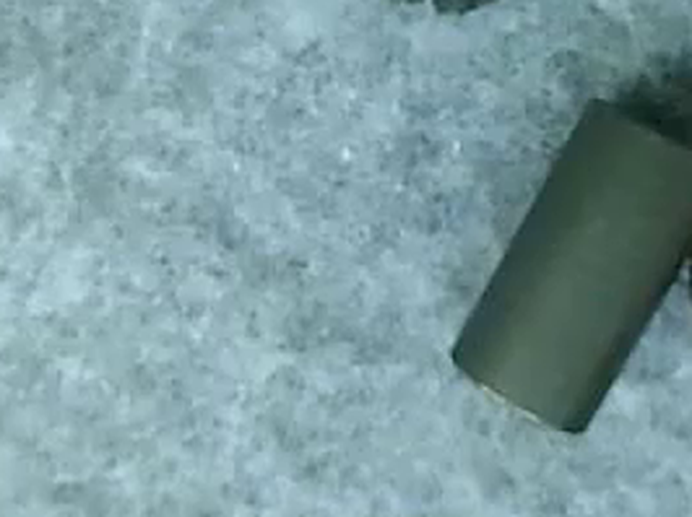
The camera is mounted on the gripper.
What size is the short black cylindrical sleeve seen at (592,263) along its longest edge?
3.3cm
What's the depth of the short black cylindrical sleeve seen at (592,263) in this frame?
12.4cm
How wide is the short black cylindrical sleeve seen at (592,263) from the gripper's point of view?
1.7cm
